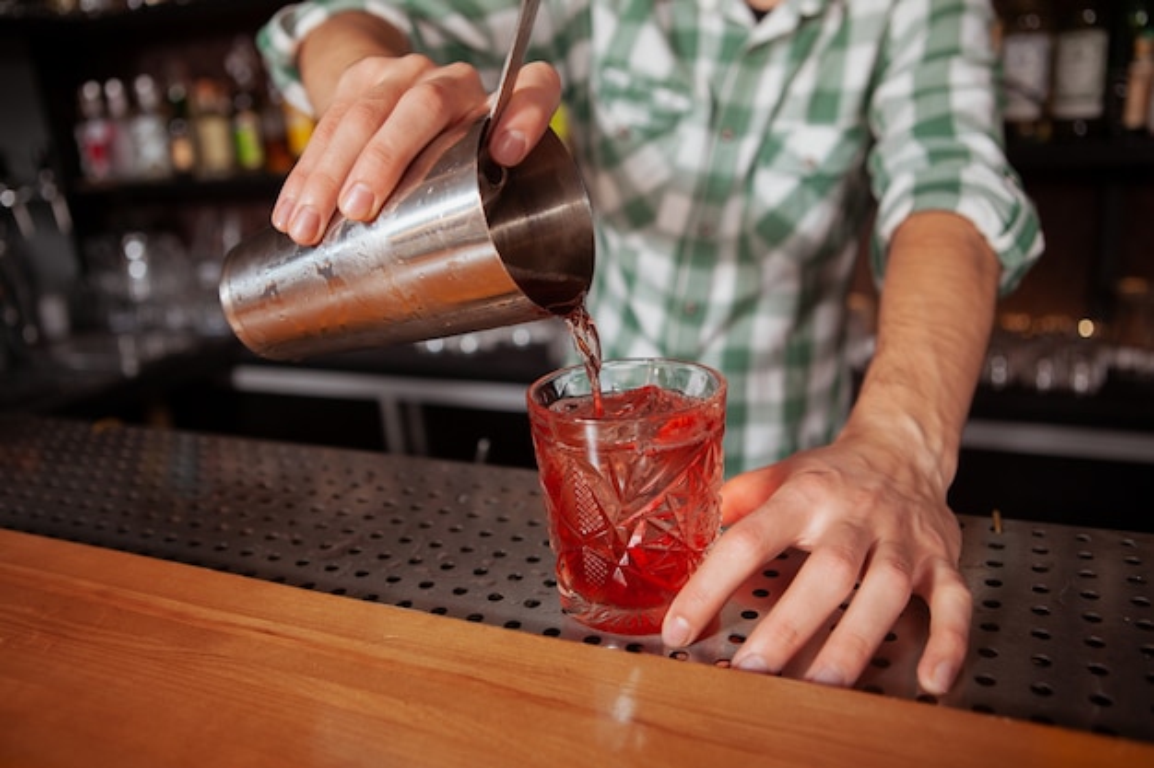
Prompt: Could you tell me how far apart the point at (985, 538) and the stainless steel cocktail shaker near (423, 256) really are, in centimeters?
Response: 29.2 cm.

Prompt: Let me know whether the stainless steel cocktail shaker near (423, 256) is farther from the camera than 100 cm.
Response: No.

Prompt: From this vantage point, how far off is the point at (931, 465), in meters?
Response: 0.677 m.

